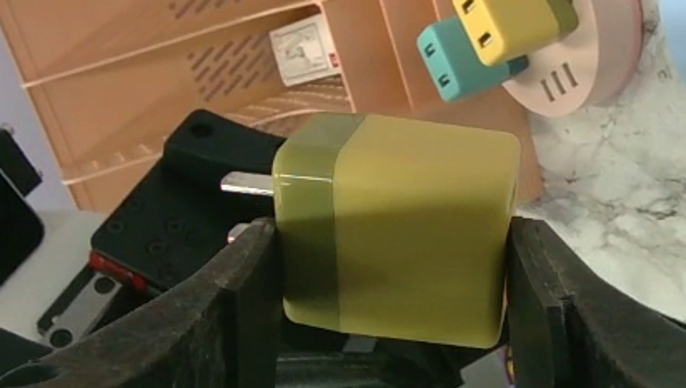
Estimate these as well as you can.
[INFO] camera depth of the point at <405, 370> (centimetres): 15.3
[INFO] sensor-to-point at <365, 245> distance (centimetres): 13.6
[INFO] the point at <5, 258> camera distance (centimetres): 23.9
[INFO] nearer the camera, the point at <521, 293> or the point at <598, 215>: point at <521, 293>
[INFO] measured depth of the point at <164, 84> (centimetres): 67.9
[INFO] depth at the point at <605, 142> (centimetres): 38.9
